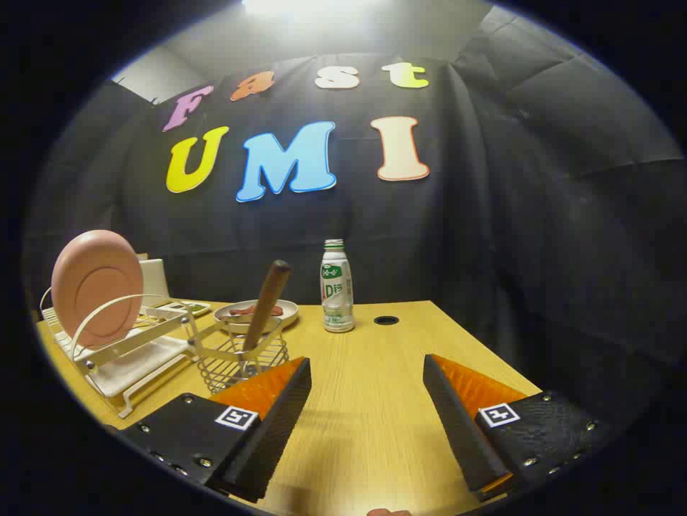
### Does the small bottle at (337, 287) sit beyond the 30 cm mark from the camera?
yes

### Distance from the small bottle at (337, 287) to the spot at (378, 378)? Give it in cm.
21.4 cm

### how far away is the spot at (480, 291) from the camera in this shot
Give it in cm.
66.7 cm

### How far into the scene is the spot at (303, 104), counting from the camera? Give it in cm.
71.4 cm

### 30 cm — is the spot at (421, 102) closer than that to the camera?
no

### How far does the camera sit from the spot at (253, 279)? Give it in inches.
28.2 in

